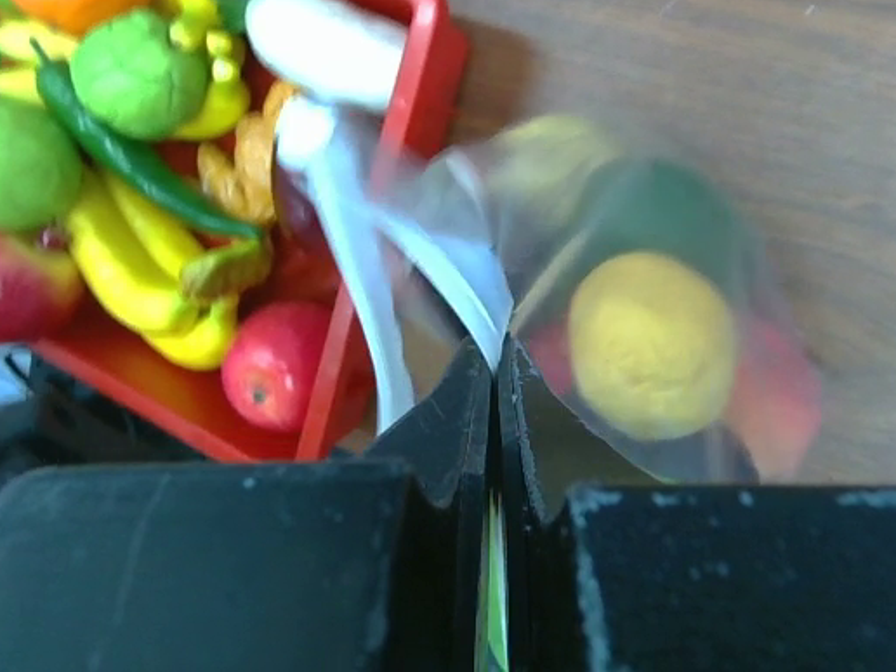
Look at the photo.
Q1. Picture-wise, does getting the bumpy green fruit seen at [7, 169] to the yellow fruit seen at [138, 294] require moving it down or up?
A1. down

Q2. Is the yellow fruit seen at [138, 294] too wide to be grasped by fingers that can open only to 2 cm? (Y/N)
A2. Y

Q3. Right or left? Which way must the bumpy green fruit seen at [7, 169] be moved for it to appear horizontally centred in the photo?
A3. right

